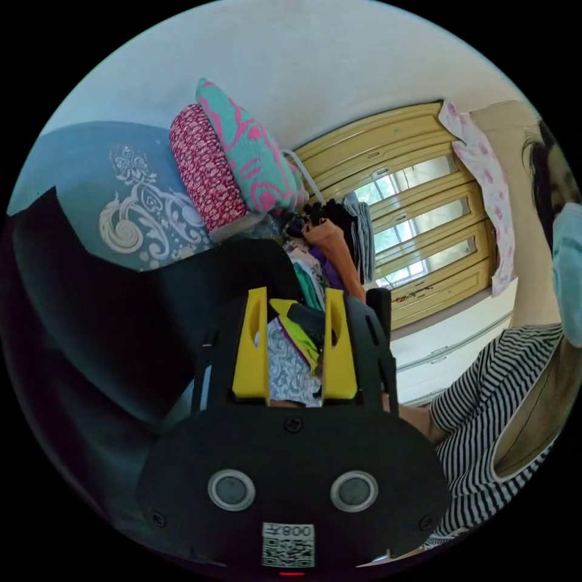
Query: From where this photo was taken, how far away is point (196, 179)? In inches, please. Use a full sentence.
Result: Point (196, 179) lies at roughly 12.4 in from the camera.
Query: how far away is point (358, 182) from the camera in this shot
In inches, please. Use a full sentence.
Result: The scene depth at point (358, 182) is 41.4 in.
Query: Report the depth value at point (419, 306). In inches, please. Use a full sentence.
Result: Seen from the camera, point (419, 306) lies at a depth of 56.4 in.
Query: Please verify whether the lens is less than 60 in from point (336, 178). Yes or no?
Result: yes
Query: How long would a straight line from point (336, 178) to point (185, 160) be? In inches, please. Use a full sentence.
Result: Point (336, 178) and point (185, 160) are 44.0 in apart.
